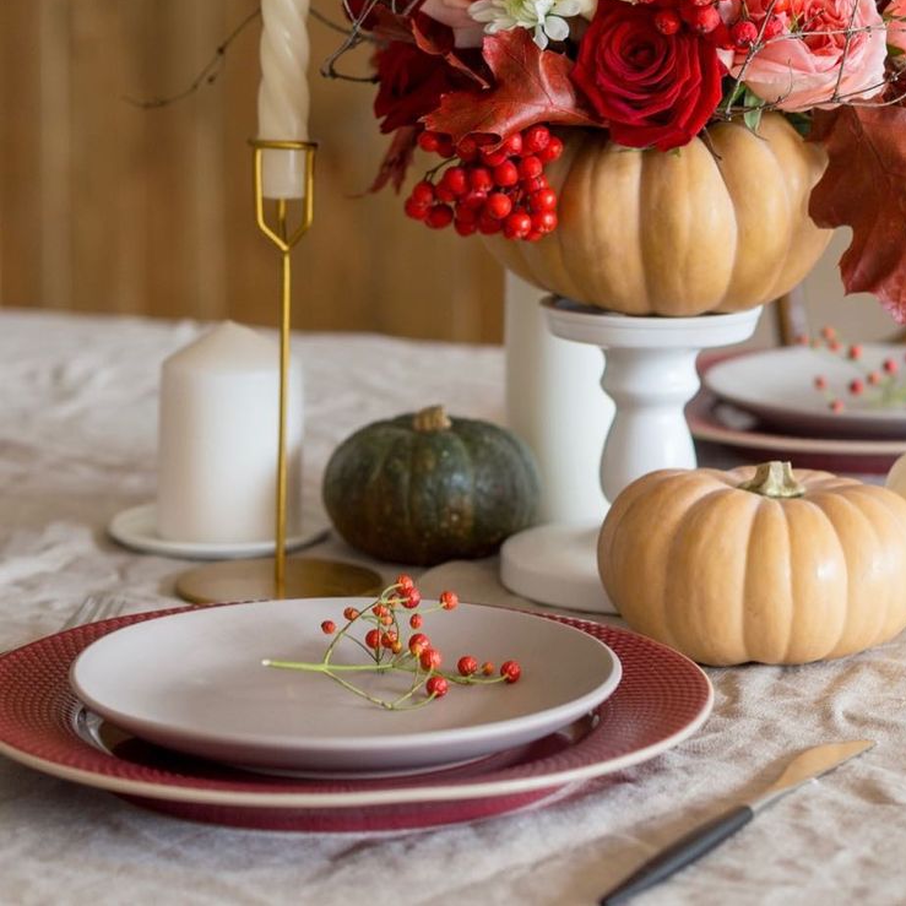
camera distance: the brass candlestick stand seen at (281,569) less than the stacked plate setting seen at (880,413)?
Yes

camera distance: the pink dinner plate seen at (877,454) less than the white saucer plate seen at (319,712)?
No

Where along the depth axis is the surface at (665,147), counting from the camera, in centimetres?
127 centimetres

